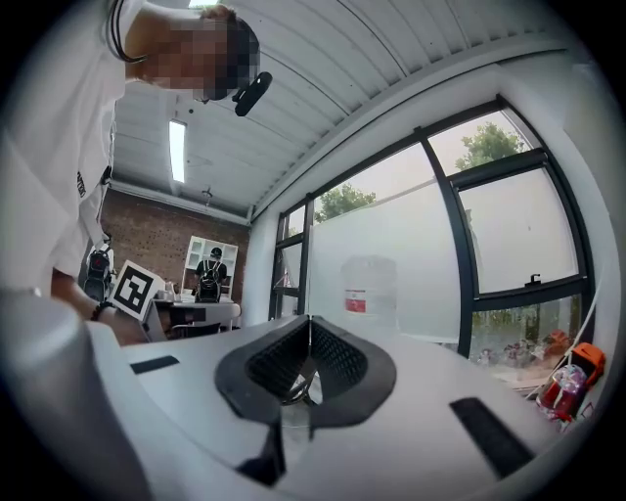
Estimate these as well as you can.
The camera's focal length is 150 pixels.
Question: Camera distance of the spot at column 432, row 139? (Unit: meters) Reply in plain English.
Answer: Depth: 0.99 m.

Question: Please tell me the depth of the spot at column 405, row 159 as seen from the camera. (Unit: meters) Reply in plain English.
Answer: About 1.22 m from the camera.

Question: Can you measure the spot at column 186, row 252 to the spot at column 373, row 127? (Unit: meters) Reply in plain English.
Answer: About 3.78 m, straight-line.

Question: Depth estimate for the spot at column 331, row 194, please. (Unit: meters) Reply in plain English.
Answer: About 2.03 m.

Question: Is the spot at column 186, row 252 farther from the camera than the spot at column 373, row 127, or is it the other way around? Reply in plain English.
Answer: It would be the spot at column 186, row 252.

